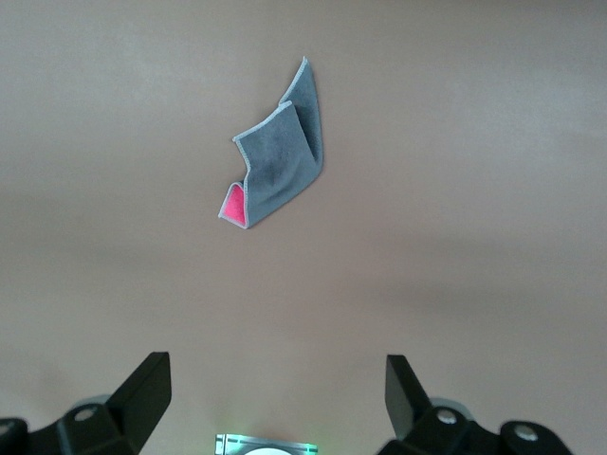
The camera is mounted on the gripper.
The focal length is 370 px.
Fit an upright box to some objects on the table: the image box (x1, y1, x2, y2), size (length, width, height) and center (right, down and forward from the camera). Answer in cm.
1. blue-gray cloth: [219, 58, 323, 228], [25.4, 12.8, 3.9], [-4.0, -10.5, 55.0] cm

